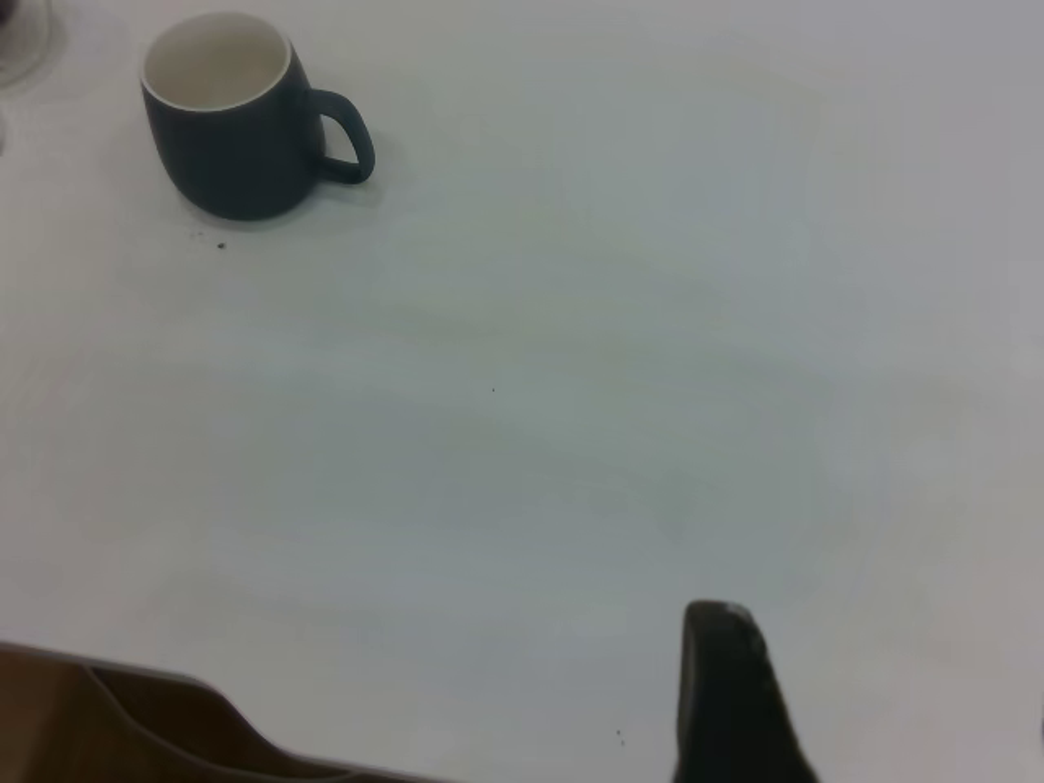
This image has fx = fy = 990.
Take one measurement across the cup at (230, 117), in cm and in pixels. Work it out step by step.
Physical size ≈ 9.0 cm
Opposite edges: (157, 145), (308, 88)
Size in pixels = √((308 - 157)² + (145 - 88)²) = 161 px
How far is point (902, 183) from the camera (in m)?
0.594
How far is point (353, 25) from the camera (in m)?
0.666
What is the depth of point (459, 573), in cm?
48.1
